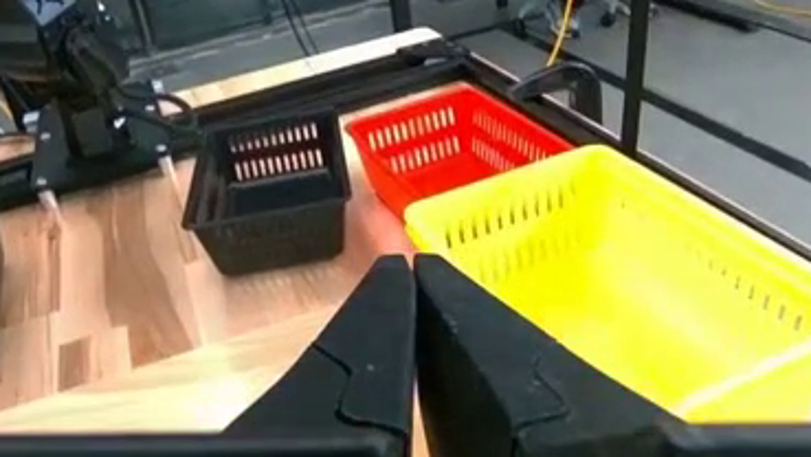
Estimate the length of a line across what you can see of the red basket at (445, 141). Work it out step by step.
Physical size ≈ 12.5 cm
Opposite edges: (365, 172), (517, 113)
Apparent size = sqrt((517 - 365)^2 + (172 - 113)^2) = 163 px
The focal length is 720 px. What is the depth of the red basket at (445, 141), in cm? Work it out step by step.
Distance = focal length * physical size / apparent size = 720 * 12.5 / 163 = 55.2 cm
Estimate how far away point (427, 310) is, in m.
0.09
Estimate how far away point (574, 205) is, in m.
0.37
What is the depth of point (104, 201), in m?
0.62
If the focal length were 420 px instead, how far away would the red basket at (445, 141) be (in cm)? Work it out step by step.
Distance = focal length * physical size / apparent size = 420 * 12.5 / 163 = 32.2 cm
